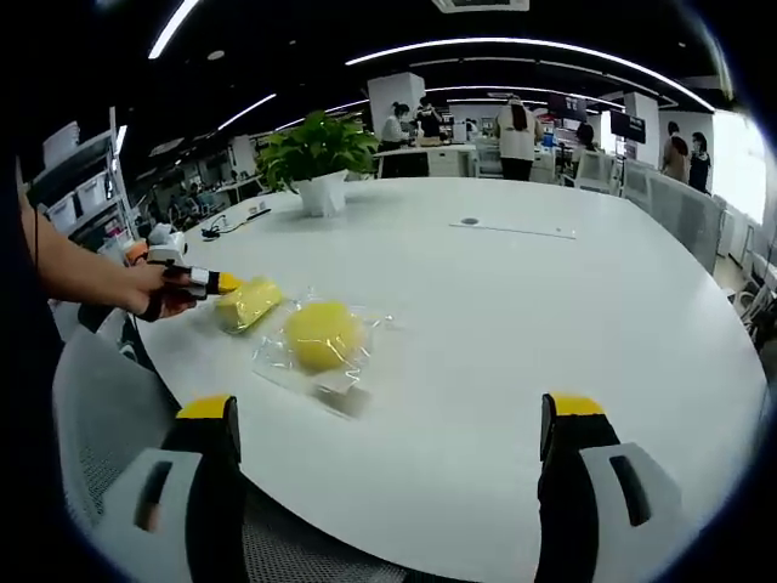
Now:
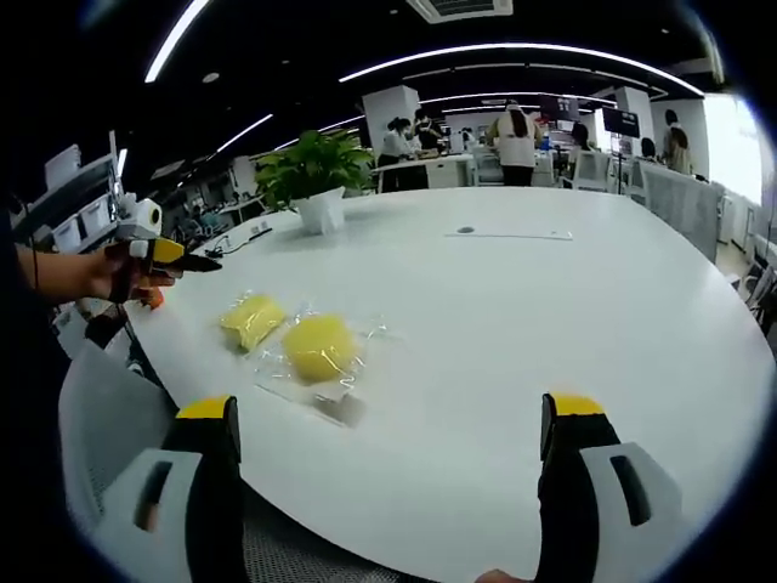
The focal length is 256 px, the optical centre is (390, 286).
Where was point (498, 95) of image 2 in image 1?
[505, 89]
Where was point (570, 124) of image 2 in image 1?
[576, 123]
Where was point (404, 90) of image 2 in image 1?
[411, 77]
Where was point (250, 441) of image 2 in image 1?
[249, 431]
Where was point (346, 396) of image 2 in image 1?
[351, 388]
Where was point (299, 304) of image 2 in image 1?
[300, 288]
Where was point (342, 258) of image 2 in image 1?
[344, 242]
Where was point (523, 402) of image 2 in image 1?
[527, 400]
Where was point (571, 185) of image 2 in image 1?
[573, 183]
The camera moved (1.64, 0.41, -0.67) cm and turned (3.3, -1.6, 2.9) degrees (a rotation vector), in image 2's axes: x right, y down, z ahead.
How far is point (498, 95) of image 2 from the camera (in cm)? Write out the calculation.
Same point in image 1: (505, 89)
Lens distortion: too large to triangulate
Depth: about 459.0 cm
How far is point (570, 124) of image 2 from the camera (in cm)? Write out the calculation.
Same point in image 1: (576, 123)
Lens distortion: too large to triangulate
Depth: about 206.9 cm
